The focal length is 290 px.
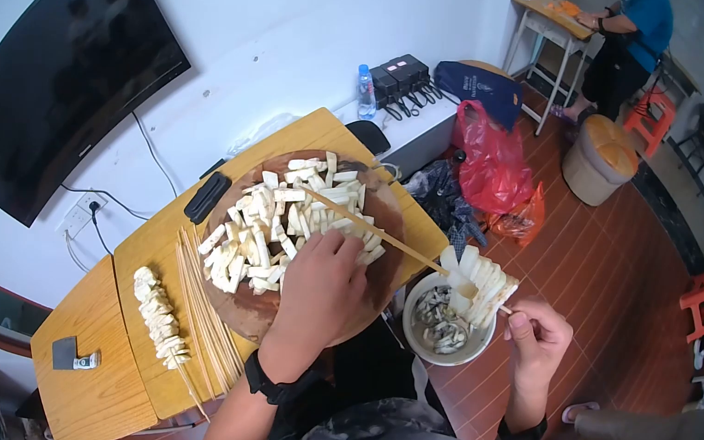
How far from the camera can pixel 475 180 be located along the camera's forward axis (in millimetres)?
1030

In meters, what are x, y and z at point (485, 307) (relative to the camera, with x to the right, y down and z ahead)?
(0.120, 0.078, 0.227)

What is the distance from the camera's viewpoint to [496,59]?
50.13 inches

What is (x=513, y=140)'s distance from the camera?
1147 mm

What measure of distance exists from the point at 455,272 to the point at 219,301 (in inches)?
13.10

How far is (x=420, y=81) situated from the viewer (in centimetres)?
101.8

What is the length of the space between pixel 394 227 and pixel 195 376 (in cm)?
39.8

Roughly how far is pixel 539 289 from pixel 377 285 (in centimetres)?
114.1

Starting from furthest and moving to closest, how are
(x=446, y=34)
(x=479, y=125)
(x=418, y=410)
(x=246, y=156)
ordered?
(x=446, y=34) > (x=479, y=125) > (x=246, y=156) > (x=418, y=410)

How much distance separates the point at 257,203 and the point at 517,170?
1.17 metres

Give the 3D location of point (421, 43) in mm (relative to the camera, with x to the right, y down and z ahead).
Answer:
(324, -806, 1092)

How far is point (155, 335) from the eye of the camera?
356 mm

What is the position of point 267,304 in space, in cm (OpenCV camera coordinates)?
(-11.5, 11.7, 36.8)

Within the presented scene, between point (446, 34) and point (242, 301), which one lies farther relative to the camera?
point (446, 34)

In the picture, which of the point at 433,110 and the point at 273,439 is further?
the point at 433,110

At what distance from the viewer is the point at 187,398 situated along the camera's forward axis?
34.4 cm

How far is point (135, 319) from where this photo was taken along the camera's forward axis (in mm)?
412

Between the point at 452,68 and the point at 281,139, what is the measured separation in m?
1.00

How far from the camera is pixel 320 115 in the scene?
56.7 cm

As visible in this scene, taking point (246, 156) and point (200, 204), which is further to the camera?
point (246, 156)

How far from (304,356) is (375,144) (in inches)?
31.79

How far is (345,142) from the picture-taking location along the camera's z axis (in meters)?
0.52

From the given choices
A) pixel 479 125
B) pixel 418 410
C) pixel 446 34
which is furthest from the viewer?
pixel 446 34
